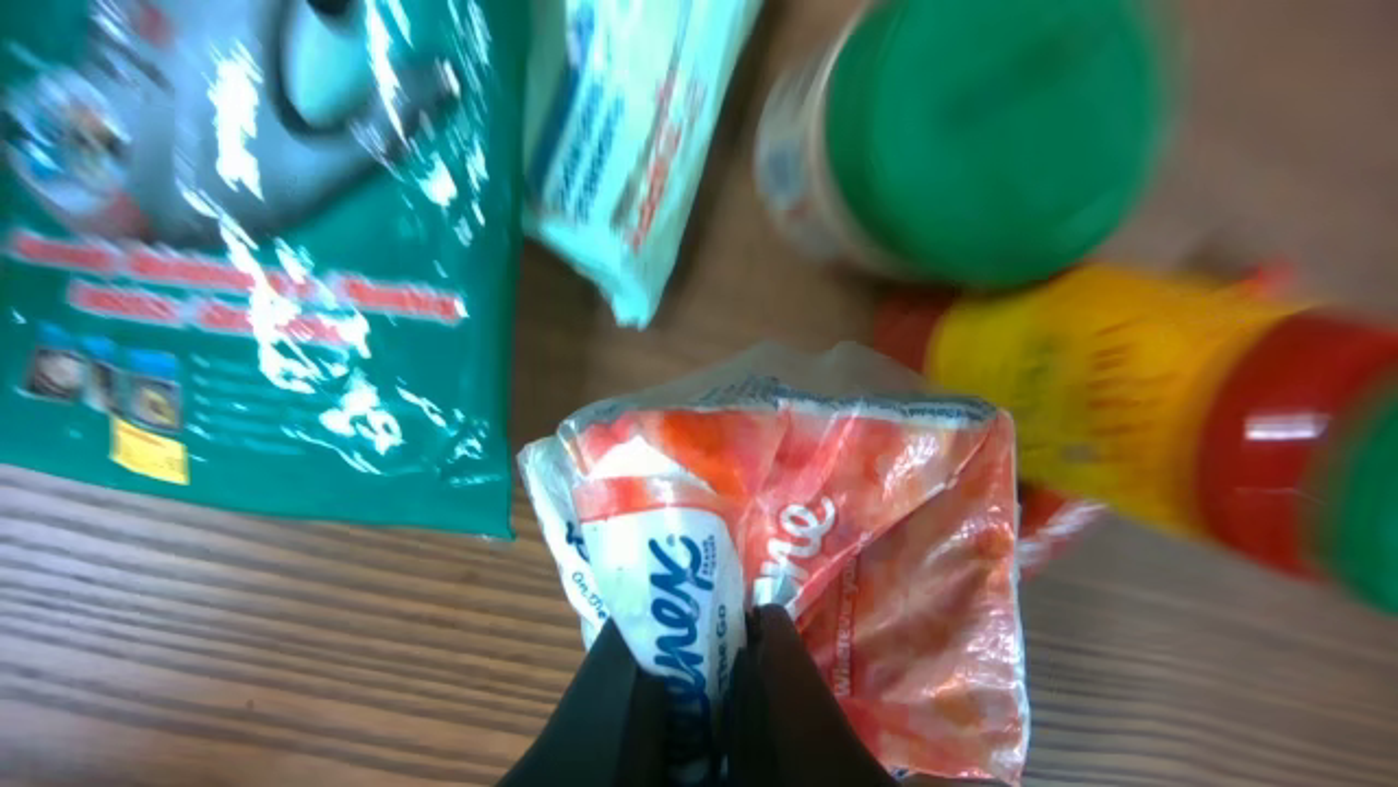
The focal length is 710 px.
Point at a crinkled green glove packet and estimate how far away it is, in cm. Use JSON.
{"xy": [258, 145], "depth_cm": 15.5}
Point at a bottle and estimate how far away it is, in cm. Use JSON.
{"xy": [964, 132], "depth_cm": 13.5}
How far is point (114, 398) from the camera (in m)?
0.17
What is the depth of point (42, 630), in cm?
20.6
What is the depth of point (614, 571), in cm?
7.9
